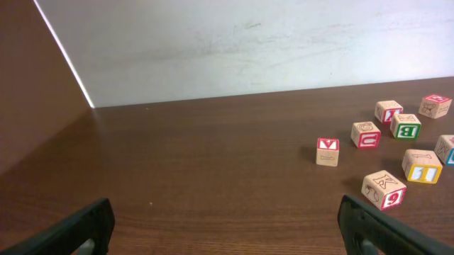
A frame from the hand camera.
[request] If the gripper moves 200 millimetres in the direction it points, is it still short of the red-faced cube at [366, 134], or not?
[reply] yep
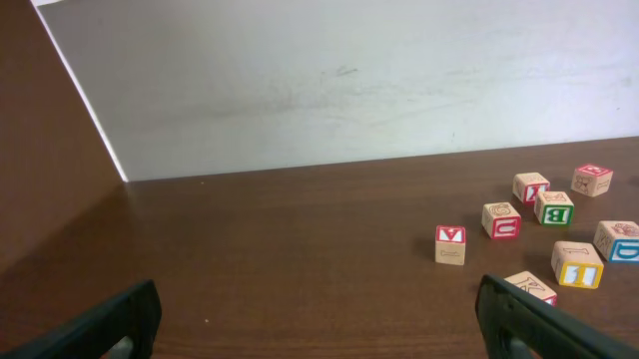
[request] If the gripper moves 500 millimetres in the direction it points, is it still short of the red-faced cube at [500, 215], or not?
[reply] nope
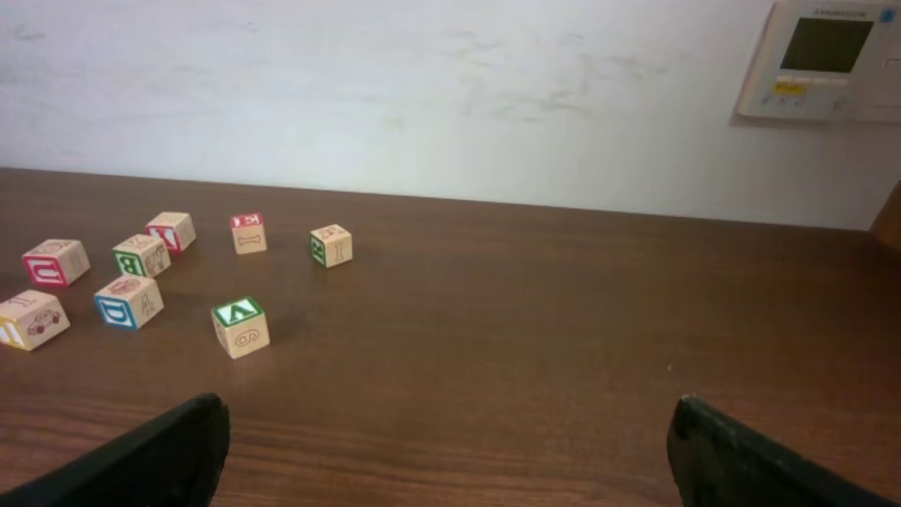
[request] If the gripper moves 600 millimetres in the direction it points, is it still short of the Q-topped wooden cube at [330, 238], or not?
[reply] nope
